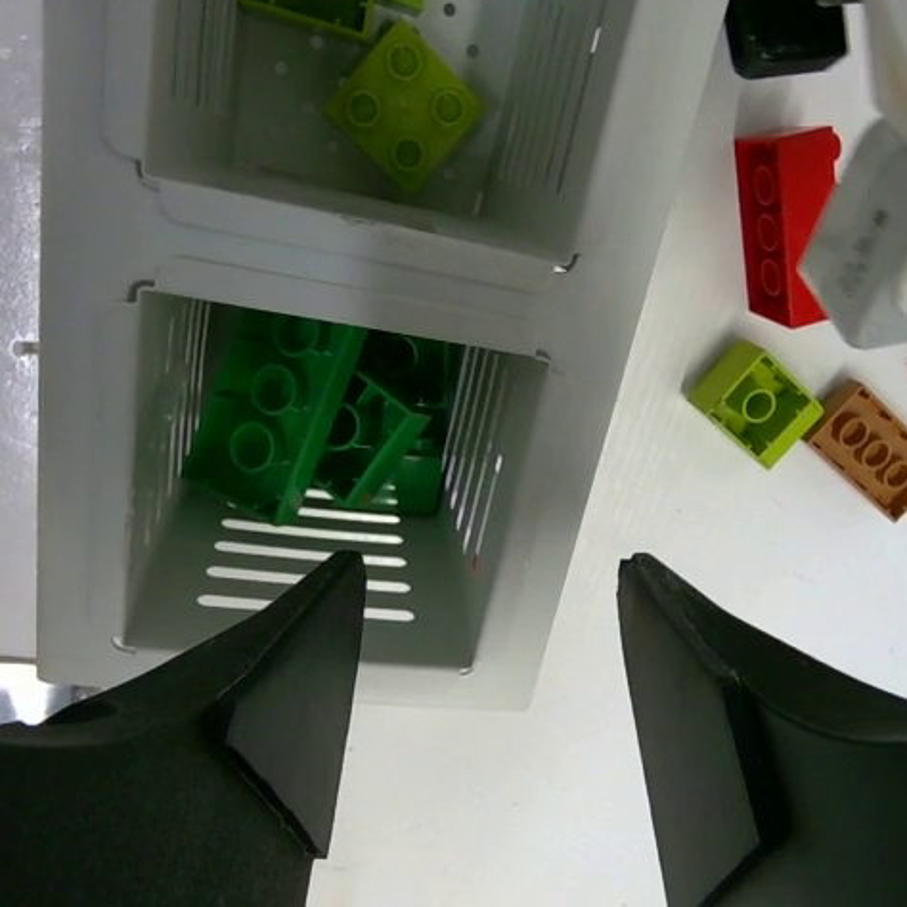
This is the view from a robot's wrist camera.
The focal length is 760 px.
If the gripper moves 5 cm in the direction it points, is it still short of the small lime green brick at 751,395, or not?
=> yep
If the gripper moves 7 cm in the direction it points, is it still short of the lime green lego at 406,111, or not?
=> yep
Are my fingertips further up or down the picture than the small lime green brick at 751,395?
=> down
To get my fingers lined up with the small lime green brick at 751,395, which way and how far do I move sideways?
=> right 3.8 in
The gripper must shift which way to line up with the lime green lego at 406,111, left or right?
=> left
